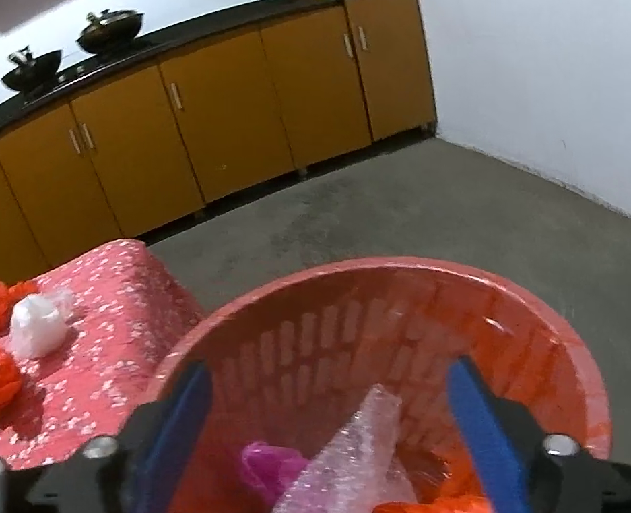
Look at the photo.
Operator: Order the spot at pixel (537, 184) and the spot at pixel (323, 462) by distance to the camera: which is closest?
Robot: spot at pixel (323, 462)
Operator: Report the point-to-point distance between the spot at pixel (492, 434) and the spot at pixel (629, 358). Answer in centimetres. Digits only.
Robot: 86.8
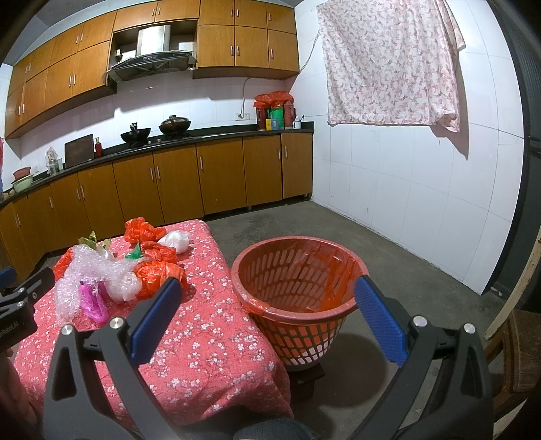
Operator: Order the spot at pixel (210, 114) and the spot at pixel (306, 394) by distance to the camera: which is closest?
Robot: spot at pixel (306, 394)
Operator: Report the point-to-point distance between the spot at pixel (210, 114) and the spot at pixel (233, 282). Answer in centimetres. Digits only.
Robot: 216.4
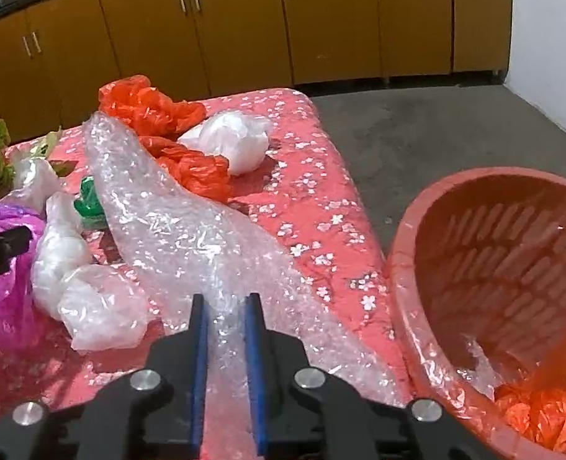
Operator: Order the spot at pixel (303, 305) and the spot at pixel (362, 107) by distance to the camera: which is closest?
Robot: spot at pixel (303, 305)
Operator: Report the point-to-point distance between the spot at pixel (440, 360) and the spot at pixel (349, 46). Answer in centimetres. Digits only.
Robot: 162.4
